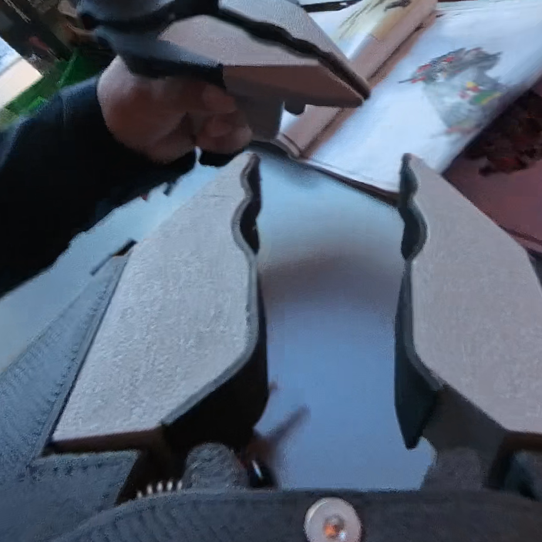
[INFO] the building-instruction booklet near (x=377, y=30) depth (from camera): 36.6 centimetres.
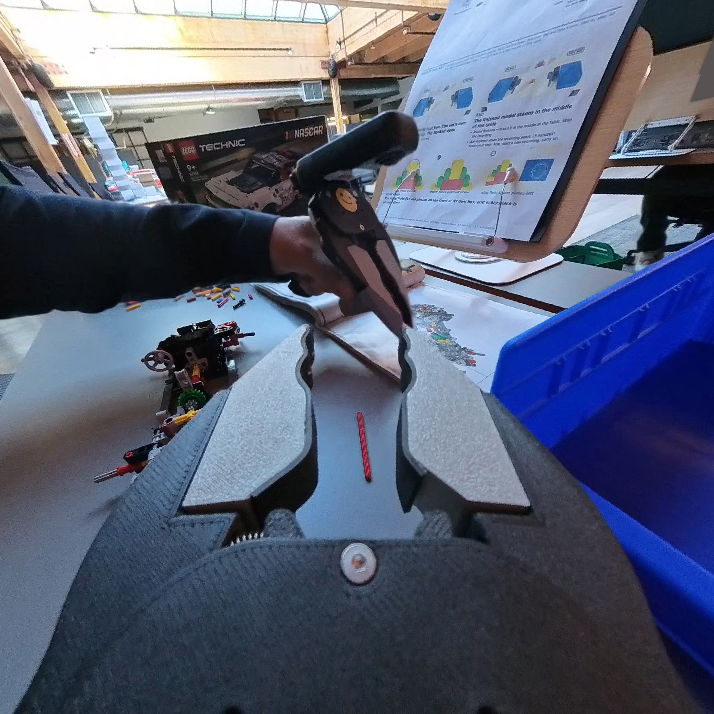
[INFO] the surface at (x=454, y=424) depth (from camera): 8.2 centimetres.
